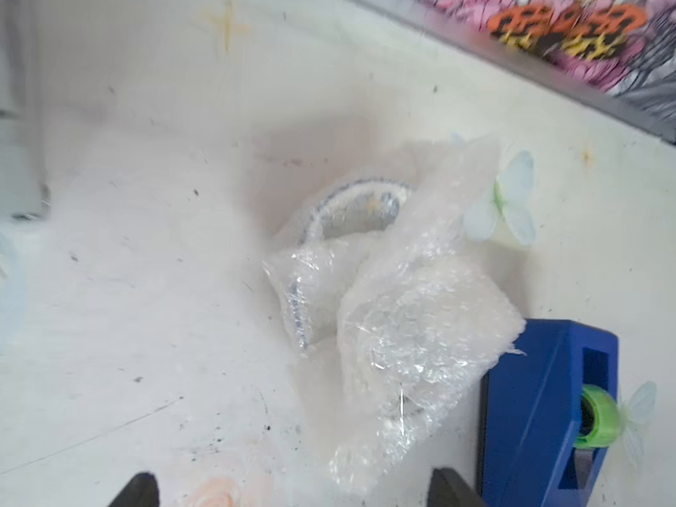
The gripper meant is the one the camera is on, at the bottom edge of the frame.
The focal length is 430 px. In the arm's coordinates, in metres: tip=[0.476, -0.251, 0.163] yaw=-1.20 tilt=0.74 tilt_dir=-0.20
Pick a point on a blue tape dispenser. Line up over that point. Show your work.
Blue tape dispenser: pixel (545, 433)
Going straight down, the gripper lands at: (178, 396)
Error right in the picture ~ 0.224 m
Error up in the picture ~ -0.032 m
Picture right, in the arm's axes = (cos(yaw), sin(yaw)) = (cos(-1.20), sin(-1.20)) = (0.362, -0.932)
Picture up, in the arm's axes = (-sin(yaw), cos(yaw)) = (0.932, 0.362)
Move = error right * picture right + error up * picture up = 0.224 * (0.362, -0.932) + (-0.032) * (0.932, 0.362) = (0.051, -0.220) m
Target = tip + move = (0.476, -0.251) + (0.051, -0.220) = (0.527, -0.471) m
Distance to move = sqrt(0.051**2 + (-0.220)**2) = 0.226 m
Lined up before moving (within 0.02 m)? 0.226 >= 0.02, so no
